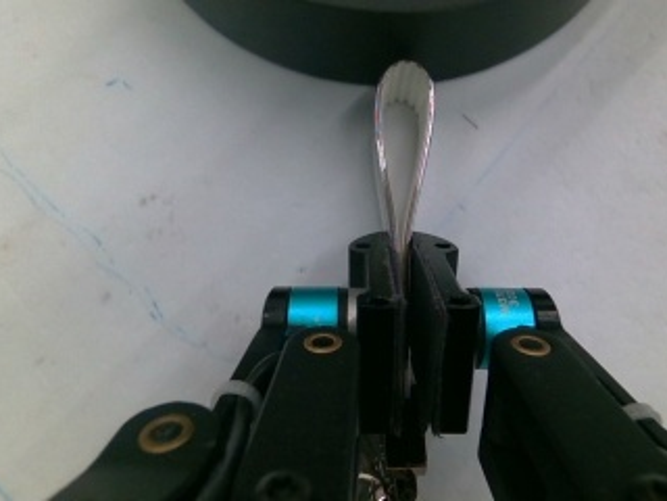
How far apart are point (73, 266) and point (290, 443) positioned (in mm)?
91

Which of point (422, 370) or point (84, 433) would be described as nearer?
point (422, 370)

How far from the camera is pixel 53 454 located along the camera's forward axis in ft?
0.359

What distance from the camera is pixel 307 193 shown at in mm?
118

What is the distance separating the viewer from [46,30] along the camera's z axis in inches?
5.11

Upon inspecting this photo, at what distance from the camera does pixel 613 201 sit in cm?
11.4

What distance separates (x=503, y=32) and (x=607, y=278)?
66 mm

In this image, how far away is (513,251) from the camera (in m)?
0.113

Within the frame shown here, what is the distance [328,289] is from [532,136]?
0.247 feet

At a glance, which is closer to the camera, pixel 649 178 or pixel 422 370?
pixel 422 370

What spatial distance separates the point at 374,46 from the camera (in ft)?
0.344

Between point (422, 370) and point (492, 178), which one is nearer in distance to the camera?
point (422, 370)

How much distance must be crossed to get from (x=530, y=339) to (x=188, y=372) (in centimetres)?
8.0

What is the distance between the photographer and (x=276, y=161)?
0.120m

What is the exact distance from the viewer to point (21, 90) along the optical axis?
12.7 centimetres

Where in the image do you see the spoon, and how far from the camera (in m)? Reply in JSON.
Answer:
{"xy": [403, 136], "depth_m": 0.115}

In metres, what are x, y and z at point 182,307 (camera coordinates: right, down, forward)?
(-0.037, 0.014, 0.114)

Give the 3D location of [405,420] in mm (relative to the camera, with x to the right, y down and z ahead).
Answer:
(13, 32, 83)
